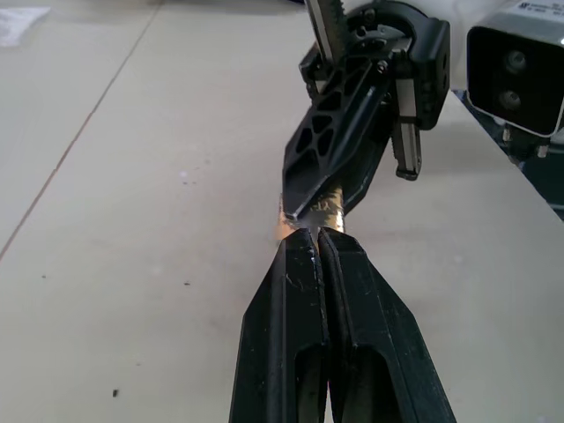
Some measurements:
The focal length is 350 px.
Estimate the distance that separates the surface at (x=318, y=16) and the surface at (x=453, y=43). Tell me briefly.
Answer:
It's about 56 mm.
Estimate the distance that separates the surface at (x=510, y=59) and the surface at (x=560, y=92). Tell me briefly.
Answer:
It's about 20 mm.
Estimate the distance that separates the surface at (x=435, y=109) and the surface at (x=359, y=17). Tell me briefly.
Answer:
It's about 49 mm.
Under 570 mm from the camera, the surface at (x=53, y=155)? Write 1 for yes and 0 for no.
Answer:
1
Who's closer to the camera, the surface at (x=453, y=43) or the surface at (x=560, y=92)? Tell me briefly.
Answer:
The surface at (x=560, y=92) is closest.
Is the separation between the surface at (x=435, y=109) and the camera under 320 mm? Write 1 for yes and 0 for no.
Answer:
1
